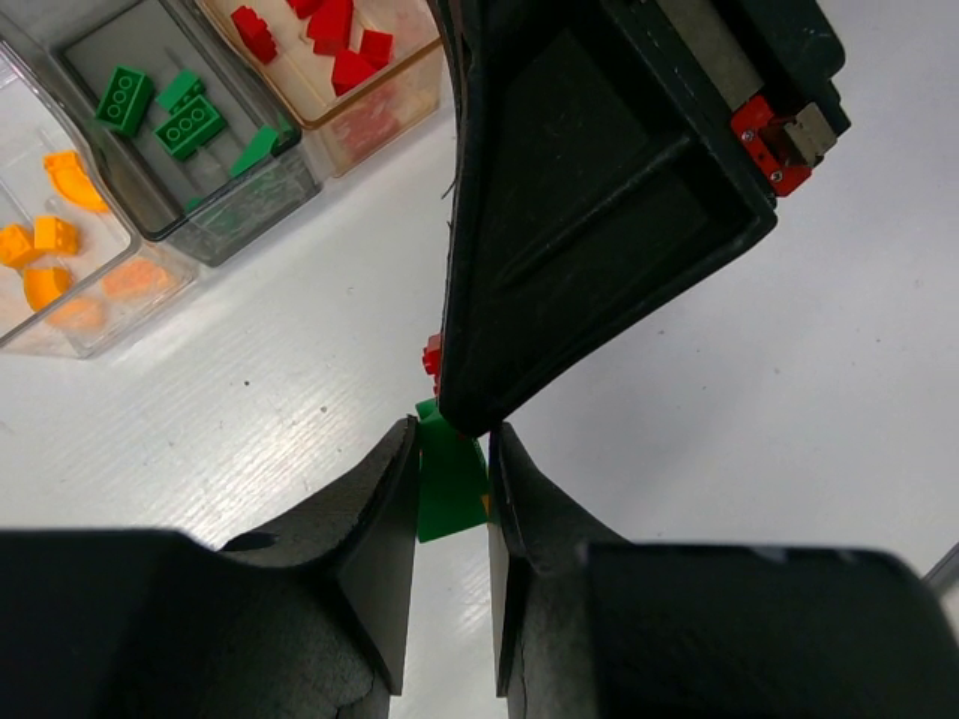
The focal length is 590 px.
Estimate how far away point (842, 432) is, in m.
0.319
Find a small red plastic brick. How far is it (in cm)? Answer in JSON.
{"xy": [351, 71], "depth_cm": 30.4}
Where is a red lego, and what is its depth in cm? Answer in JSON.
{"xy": [331, 23], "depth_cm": 30.6}
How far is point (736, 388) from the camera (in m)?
0.318
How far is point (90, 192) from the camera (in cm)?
29.5
